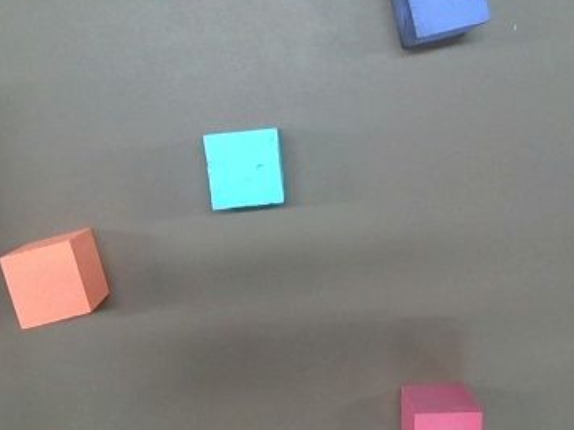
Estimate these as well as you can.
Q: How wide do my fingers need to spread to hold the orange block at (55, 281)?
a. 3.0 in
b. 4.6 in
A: a
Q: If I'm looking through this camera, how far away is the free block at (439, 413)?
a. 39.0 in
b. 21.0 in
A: b
